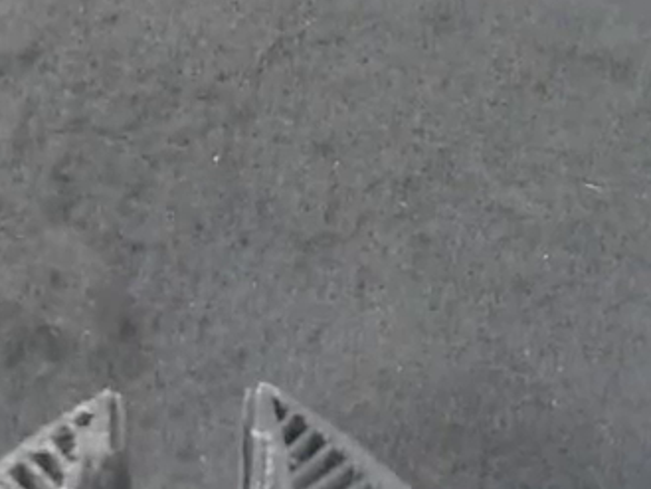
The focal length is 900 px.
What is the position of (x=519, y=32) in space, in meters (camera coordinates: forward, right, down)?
(0.219, 0.044, -0.048)

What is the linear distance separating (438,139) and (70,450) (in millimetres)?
121

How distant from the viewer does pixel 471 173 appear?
0.668 ft

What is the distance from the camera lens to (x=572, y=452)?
0.180 metres

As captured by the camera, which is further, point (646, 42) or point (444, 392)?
point (646, 42)

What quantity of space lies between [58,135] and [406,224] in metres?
0.080

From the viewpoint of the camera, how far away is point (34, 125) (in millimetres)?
201

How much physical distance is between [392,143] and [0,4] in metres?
0.099

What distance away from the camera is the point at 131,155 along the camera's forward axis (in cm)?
20.0

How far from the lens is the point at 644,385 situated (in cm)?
18.7

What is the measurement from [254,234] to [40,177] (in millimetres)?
50

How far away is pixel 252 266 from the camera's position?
19.1 centimetres

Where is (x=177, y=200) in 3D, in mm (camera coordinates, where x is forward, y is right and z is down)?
(196, -33, -10)

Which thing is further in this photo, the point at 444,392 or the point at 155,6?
the point at 155,6

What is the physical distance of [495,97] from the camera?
211 mm

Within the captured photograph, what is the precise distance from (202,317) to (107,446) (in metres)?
0.072

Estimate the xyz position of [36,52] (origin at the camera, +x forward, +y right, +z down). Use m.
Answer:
(0.208, -0.068, -0.045)

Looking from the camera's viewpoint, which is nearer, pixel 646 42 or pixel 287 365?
pixel 287 365

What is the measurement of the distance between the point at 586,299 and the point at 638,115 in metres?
0.046

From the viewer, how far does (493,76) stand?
0.214m

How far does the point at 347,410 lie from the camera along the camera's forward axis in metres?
0.180
